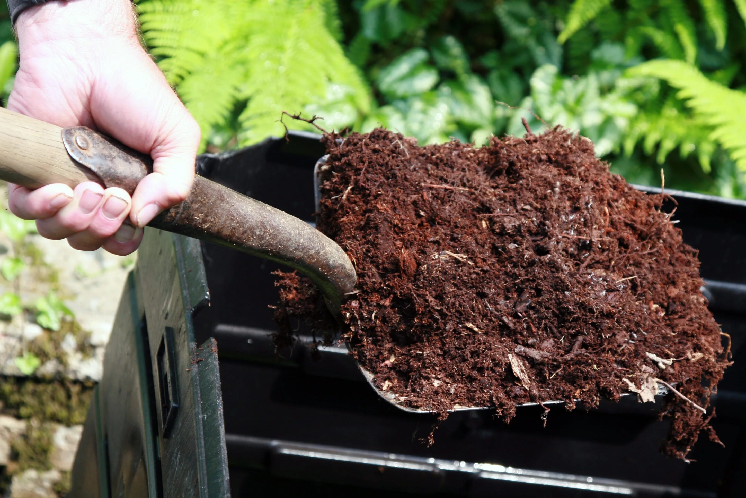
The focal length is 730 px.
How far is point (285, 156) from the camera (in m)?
0.651
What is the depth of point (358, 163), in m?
0.536
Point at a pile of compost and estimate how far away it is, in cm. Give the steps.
Location: (512, 277)
Opposite edges: (321, 217), (724, 352)
Size in pixels = √((724 - 321)² + (352 - 217)²) = 425 px
Actual size ≈ 30.0 cm
Depth = focal length × actual size / size in pixels = 730 × 30.0 / 425 = 51.5 cm
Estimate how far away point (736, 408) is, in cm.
71.5
